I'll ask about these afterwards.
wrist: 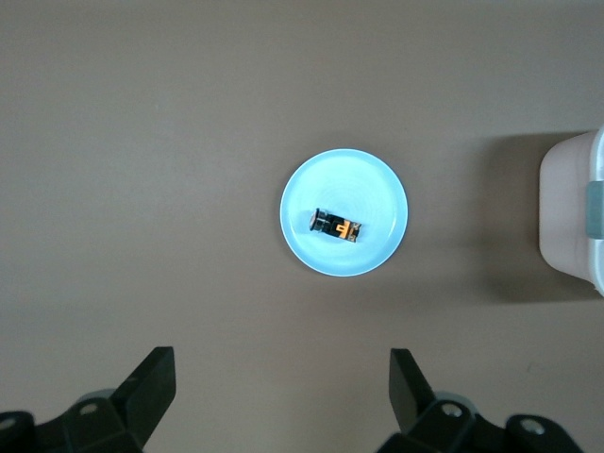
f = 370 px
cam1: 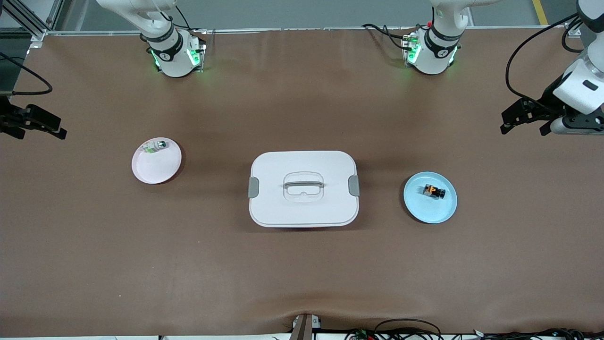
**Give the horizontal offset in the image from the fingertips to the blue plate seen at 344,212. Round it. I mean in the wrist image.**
7 centimetres right

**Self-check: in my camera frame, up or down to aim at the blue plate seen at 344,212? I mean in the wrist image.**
up

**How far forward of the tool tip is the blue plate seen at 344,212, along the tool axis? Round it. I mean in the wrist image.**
about 39 centimetres

